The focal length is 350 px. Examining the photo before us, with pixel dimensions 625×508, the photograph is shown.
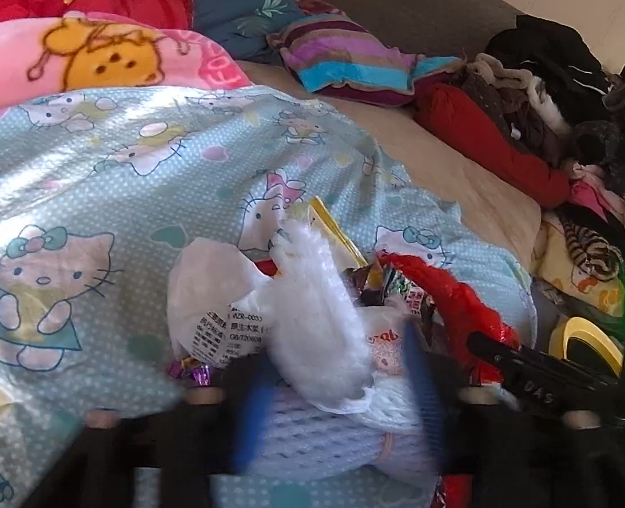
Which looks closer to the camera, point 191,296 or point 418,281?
point 191,296

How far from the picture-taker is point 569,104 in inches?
31.34

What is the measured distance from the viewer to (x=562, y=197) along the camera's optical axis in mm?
849

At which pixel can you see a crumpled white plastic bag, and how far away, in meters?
(321, 334), 0.106 meters

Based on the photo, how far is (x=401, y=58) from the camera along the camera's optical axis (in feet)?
2.813

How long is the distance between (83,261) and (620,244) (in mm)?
1174

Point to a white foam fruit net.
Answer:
(321,432)

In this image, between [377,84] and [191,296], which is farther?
[377,84]

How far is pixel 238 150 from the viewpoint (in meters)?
0.392

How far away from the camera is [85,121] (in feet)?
1.066

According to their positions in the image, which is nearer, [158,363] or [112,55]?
[158,363]

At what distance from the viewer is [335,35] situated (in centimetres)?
69.7

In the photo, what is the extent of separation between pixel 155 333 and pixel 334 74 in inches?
25.58

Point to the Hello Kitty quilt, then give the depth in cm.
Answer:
[52, 203], 23.0 cm

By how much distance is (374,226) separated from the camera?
15.23 inches

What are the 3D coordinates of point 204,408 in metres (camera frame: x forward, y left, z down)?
(0.075, 0.026, 0.036)

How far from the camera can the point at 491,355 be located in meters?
0.223

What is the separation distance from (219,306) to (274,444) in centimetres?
7.1

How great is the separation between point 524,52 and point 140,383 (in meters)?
1.318

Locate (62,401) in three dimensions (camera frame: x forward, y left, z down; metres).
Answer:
(0.149, 0.143, 0.083)
